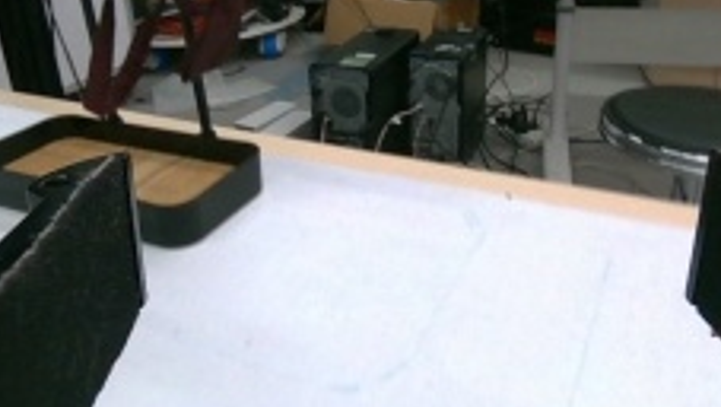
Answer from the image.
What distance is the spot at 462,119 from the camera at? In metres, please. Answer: 1.908 m.
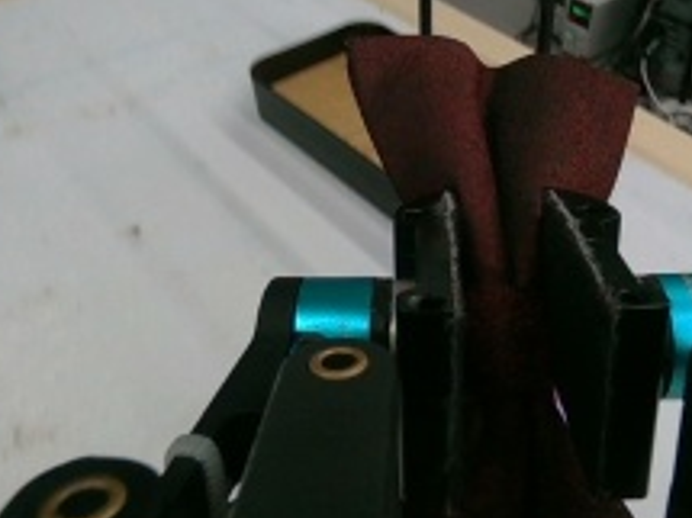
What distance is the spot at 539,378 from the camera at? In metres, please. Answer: 0.097 m.
